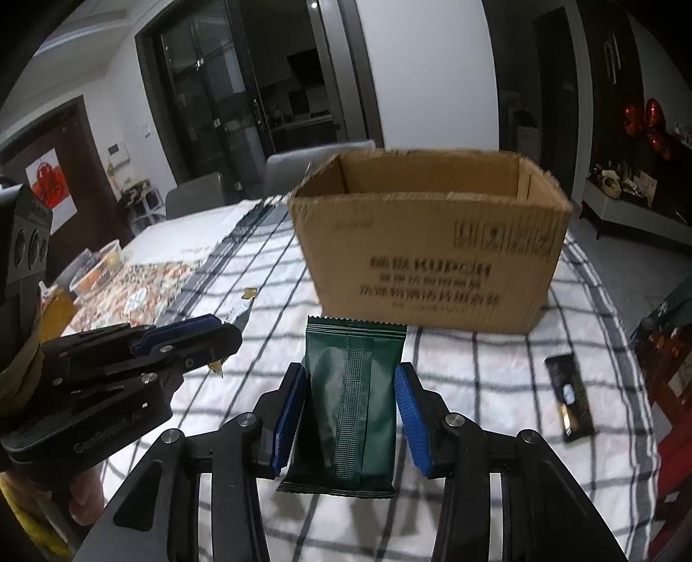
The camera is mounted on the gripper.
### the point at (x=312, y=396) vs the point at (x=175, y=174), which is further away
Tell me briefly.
The point at (x=175, y=174) sits farther back.

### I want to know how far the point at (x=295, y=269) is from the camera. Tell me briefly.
Approximately 404 mm.

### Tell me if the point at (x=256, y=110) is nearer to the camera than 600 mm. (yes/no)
No.

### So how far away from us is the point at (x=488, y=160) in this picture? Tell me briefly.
About 248 mm.

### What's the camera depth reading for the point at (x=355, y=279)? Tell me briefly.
About 250 mm from the camera.

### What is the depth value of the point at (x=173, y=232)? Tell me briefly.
Its depth is about 740 mm.

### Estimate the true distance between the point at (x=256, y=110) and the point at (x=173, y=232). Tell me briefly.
I get 1043 mm.

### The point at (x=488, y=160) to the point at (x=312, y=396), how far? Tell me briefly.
The distance is about 301 mm.

